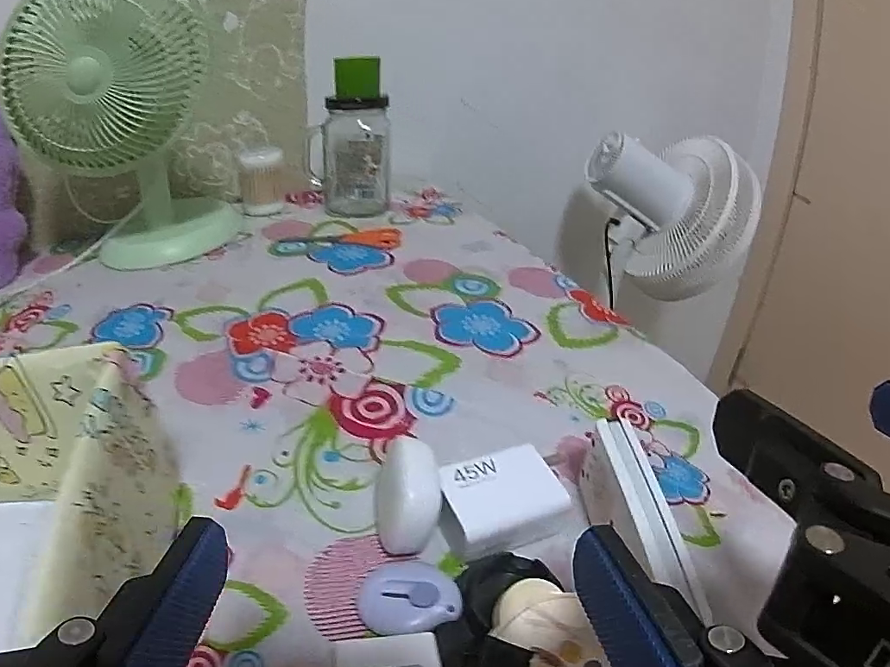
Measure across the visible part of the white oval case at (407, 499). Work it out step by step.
Actual size ~ 5.4 cm
Endpoints: (407, 437), (407, 556)
Apparent size = 556 - 437 = 119 px
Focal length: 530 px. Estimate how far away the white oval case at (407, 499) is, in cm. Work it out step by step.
Depth = focal length * actual size / apparent size = 530 * 5.4 / 119 = 24.1 cm
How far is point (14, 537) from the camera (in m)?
0.220
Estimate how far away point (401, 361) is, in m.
0.363
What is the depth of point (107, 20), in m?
0.317
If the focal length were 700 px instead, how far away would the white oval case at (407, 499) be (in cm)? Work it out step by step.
Depth = focal length * actual size / apparent size = 700 * 5.4 / 119 = 31.8 cm
